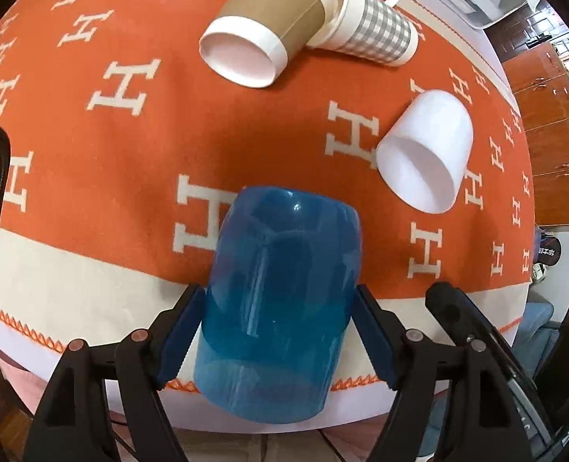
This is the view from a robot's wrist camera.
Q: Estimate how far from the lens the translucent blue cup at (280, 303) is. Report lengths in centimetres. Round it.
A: approximately 9 centimetres
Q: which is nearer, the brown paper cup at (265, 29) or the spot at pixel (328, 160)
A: the brown paper cup at (265, 29)
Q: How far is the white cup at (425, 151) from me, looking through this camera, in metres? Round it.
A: approximately 0.12 metres
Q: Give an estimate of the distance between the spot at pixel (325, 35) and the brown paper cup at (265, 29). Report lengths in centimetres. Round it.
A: approximately 5 centimetres
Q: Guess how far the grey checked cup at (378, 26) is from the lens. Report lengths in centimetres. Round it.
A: approximately 12 centimetres
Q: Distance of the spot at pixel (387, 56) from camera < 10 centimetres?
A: no
